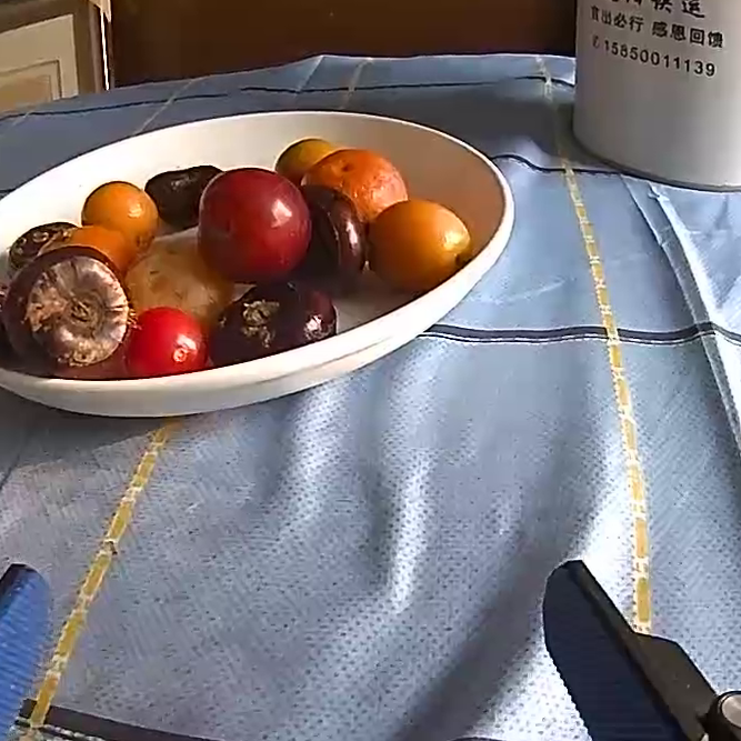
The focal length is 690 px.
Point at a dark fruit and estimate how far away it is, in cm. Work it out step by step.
Pixel: (273, 318)
Endpoints: (213, 332), (333, 303)
Size in the image = √((333 - 213)² + (332 - 303)²) = 123 px
Actual size ≈ 4.1 cm
Depth = focal length × actual size / size in the image = 690 × 4.1 / 123 = 23.0 cm
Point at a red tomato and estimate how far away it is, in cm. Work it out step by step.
Pixel: (169, 343)
Endpoints: (127, 343), (205, 339)
Size in the image = √((205 - 127)² + (343 - 339)²) = 78 px
Actual size ≈ 2.6 cm
Depth = focal length × actual size / size in the image = 690 × 2.6 / 78 = 23.0 cm
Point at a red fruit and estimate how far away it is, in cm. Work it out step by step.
Pixel: (249, 212)
Endpoints: (254, 168), (254, 281)
Size in the image = 281 - 168 = 113 px
Actual size ≈ 4.0 cm
Depth = focal length × actual size / size in the image = 690 × 4.0 / 113 = 24.4 cm
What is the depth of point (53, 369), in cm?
20.0
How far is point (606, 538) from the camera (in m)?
0.18
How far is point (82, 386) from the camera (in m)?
0.20
